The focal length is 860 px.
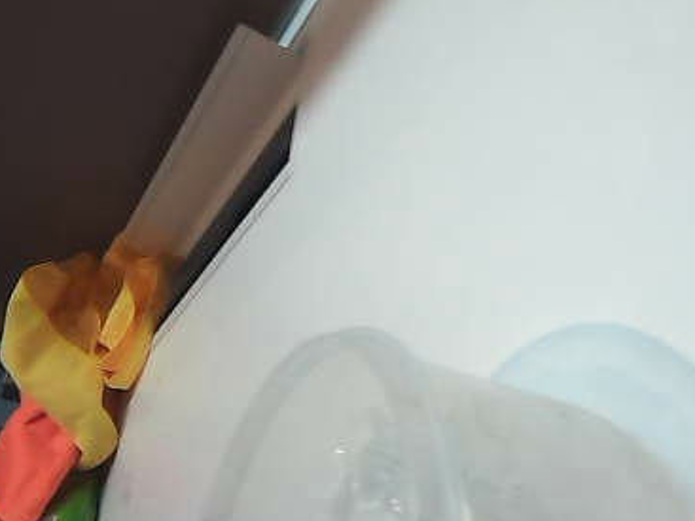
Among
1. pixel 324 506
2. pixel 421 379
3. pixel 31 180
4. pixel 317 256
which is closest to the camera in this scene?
pixel 421 379

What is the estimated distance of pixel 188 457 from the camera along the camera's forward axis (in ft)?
2.007

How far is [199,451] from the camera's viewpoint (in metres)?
0.589

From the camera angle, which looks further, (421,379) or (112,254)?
(112,254)

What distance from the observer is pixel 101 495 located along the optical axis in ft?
2.876

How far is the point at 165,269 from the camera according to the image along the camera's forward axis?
0.885m

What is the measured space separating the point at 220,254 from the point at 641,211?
0.498 meters

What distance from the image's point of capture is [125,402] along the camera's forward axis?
0.905m

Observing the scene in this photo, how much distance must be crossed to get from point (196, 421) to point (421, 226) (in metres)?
0.317

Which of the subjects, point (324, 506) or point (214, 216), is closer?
point (324, 506)

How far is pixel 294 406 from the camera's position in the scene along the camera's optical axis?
23.8 cm

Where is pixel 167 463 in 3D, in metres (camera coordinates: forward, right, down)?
(0.665, -0.133, 0.150)

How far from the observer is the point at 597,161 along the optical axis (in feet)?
0.852

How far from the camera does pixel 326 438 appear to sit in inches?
9.17

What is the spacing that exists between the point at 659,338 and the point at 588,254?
44 mm

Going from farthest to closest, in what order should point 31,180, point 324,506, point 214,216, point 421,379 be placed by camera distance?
point 31,180, point 214,216, point 324,506, point 421,379

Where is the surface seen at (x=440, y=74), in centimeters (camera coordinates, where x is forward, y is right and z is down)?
(39.3, 4.3, -8.6)

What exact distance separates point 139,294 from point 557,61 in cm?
64.2

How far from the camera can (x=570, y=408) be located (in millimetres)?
221

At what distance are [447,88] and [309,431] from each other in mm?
196

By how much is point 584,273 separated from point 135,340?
0.674 m

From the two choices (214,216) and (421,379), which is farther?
(214,216)

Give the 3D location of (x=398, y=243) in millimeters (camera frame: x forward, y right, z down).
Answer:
(383, 23, -8)
